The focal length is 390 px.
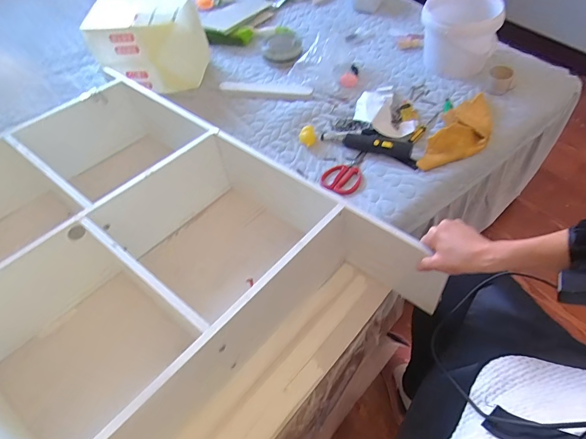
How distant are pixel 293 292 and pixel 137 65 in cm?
74.7

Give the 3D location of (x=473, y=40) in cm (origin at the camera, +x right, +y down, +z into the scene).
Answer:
(47.3, -46.5, 96.7)

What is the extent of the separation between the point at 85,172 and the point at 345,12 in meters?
0.923

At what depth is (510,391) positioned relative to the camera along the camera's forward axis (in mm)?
415

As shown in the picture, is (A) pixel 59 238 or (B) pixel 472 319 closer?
(B) pixel 472 319

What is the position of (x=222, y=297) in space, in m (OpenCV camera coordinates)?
(-0.134, 0.155, 0.775)

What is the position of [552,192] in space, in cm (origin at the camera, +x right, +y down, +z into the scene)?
(96.7, -9.9, 133.2)

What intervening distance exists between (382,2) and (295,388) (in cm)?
123.6

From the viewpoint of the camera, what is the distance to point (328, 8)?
1.312 metres

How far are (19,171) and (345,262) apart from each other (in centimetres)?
68.0

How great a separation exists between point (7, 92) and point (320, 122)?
0.859m

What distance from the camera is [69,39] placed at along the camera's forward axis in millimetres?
1309

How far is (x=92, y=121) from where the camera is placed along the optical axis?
882mm

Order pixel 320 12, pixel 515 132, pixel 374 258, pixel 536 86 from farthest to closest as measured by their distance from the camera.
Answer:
pixel 320 12
pixel 536 86
pixel 515 132
pixel 374 258

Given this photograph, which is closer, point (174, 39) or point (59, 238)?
point (59, 238)

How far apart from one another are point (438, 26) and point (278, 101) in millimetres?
441

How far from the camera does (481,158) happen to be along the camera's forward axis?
83.3 centimetres

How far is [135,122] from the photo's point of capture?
933 mm

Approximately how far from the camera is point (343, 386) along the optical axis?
568mm

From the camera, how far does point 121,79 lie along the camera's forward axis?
0.890 meters

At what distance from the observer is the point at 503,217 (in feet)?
3.991

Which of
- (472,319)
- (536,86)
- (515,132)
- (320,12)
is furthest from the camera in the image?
(320,12)

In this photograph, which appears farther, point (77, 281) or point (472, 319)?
point (77, 281)
